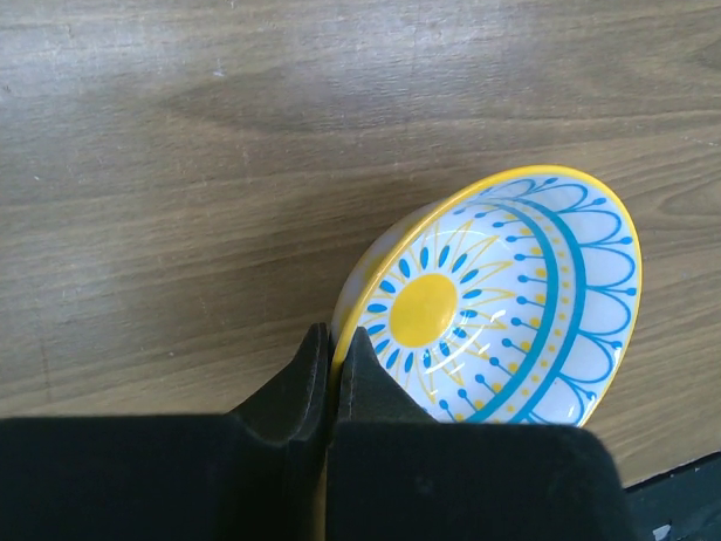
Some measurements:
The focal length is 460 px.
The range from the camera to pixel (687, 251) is 23.7 centimeters.
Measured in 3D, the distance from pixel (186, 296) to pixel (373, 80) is 9.9 centimeters.
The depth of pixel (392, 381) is 9.6 centimeters.
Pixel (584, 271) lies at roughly 16.5 centimeters from the camera.
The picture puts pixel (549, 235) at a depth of 16.3 centimeters.
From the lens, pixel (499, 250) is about 17.2 centimeters away.
